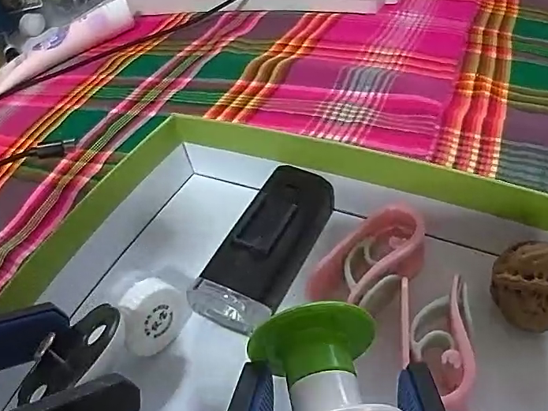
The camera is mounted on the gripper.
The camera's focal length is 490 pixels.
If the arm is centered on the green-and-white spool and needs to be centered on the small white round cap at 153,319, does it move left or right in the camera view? left
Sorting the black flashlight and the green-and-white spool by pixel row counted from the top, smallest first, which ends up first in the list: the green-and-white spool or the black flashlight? the black flashlight
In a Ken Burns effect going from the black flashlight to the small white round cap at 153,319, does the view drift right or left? left
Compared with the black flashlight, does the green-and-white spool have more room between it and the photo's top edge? yes
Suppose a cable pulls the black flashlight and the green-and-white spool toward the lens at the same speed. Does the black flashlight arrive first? no
